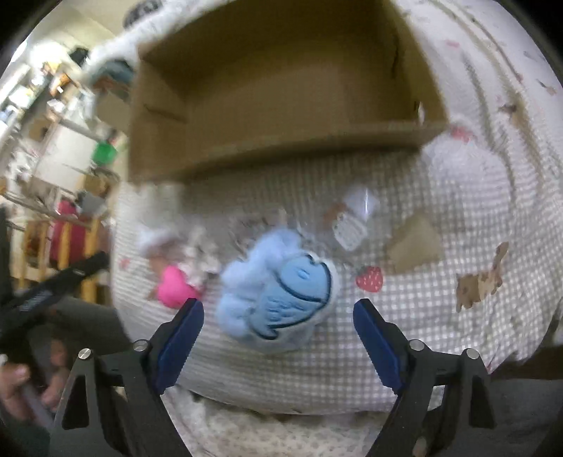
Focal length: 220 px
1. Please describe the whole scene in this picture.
A brown open box sits on a surface covered with a white patterned cloth, with a crumpled light-blue item and several small objects in front of it. Two dark gripper fingers reach in from the bottom edge. The background on the left is blurry and cluttered, and part of a person's hand is visible at the left edge.
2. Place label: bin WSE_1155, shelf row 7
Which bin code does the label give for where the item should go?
The label gives bin code WSE_1155.
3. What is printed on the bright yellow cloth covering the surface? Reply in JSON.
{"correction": "The cloth is not bright yellow; it is mostly white or off-white.", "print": "small repeated marks, with some red and brown motifs"}
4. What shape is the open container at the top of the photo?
Roughly rectangular, with an open top.
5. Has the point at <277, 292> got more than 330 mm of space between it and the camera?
no
